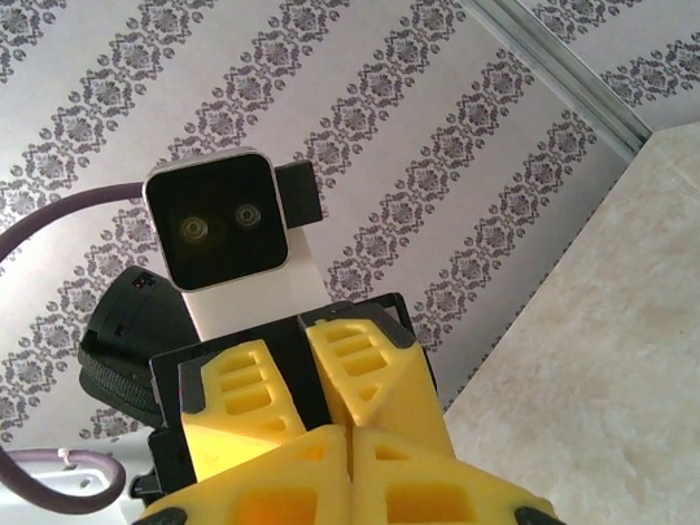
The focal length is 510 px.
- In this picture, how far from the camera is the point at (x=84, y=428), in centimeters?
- The camera is separated from the point at (x=84, y=428) by 68.2 cm.
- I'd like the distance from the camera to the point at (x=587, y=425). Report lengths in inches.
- The point at (x=587, y=425) appears at a camera distance of 18.6 in.
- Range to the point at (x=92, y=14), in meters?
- The point at (x=92, y=14) sits 0.636 m from the camera.
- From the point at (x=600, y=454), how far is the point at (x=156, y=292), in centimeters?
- The distance of the point at (x=600, y=454) from the point at (x=156, y=292) is about 39.3 cm.
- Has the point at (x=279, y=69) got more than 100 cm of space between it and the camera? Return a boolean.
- false
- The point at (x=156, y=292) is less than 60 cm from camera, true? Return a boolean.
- true
